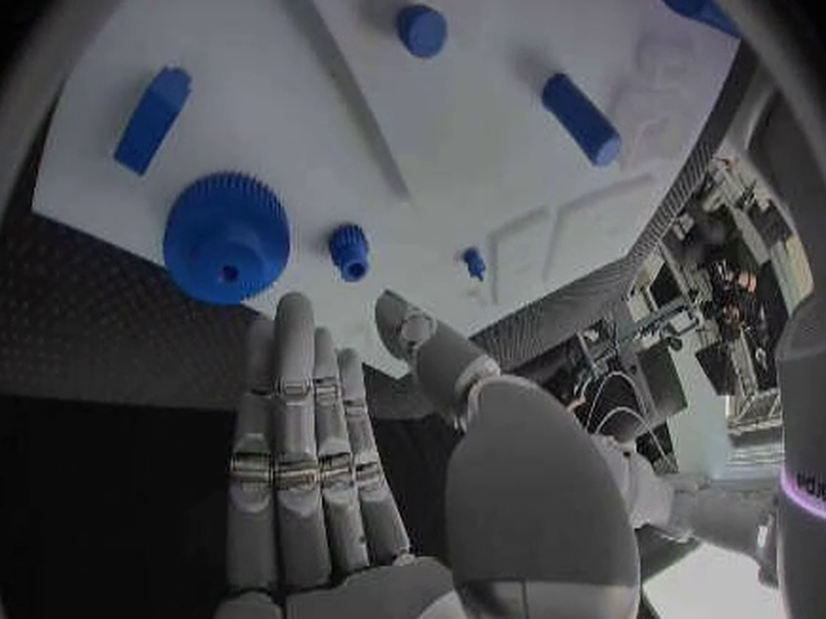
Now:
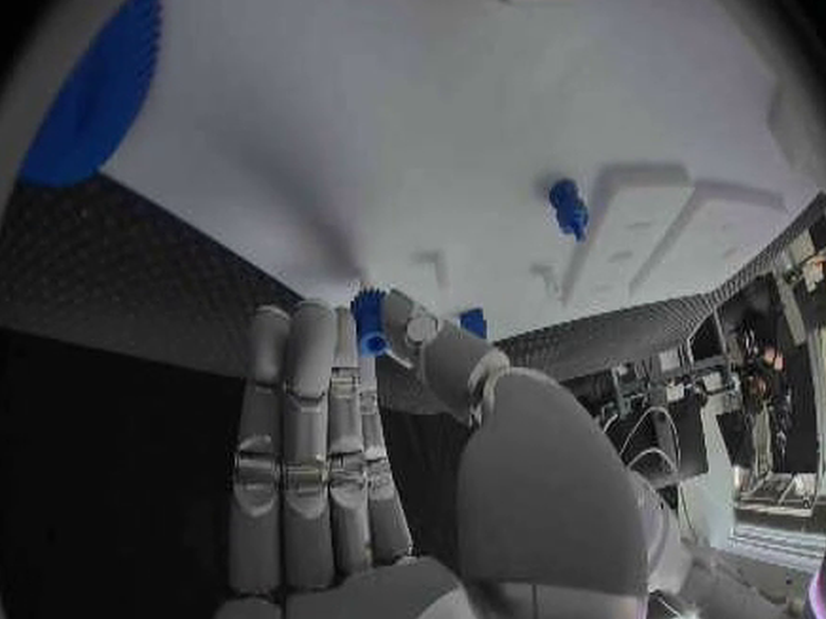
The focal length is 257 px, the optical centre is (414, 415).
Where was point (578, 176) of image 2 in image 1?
[477, 243]
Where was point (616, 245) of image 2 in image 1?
[516, 264]
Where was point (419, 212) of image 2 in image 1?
[393, 288]
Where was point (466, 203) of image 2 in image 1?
[417, 277]
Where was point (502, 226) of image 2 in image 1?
[440, 280]
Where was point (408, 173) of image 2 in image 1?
[385, 273]
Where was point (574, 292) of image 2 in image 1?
[502, 297]
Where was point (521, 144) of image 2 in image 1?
[440, 244]
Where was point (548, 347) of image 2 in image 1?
[502, 336]
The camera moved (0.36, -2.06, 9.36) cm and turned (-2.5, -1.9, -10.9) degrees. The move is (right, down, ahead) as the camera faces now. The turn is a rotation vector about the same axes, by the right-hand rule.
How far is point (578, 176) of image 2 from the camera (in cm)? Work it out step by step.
Same point in image 1: (477, 243)
Lens distortion: too large to triangulate
Estimated depth ~ 7.9 cm
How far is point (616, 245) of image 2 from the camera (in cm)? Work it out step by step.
Same point in image 1: (516, 264)
Lens distortion: too large to triangulate
Estimated depth ~ 11.0 cm
